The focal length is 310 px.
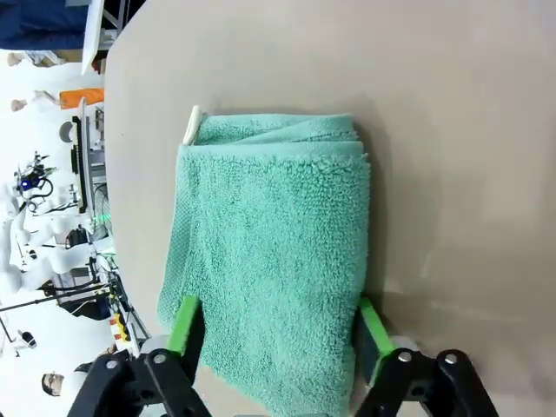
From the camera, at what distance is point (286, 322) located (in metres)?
0.145

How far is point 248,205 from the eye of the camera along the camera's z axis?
15.9 cm

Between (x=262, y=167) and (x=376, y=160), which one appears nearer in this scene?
(x=376, y=160)

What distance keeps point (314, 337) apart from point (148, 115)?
1.104 ft

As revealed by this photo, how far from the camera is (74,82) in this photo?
10.476ft

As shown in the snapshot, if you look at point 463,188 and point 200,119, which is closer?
point 463,188

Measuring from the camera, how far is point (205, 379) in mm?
363

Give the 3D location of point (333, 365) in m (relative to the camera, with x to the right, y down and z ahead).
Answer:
(0.024, 0.068, 0.131)

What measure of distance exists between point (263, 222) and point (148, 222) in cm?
32.2

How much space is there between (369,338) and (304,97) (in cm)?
11.7

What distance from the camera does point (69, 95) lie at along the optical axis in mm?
3023

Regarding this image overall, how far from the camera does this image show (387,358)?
94 mm

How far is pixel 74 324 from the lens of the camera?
9.084ft

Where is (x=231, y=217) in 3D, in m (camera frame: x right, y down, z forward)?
(-0.027, 0.001, 0.174)

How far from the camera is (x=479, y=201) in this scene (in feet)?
0.311

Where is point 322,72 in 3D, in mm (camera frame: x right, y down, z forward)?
(21, -69, 140)

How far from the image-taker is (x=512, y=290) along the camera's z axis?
88mm

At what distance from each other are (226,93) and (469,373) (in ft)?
0.696

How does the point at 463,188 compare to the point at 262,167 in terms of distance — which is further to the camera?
the point at 262,167

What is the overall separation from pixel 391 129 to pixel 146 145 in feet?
1.122

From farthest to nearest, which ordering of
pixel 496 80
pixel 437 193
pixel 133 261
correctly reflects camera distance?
1. pixel 133 261
2. pixel 437 193
3. pixel 496 80

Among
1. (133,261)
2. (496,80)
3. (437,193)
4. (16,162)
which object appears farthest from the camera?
(16,162)

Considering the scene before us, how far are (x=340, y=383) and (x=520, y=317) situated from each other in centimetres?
8.6
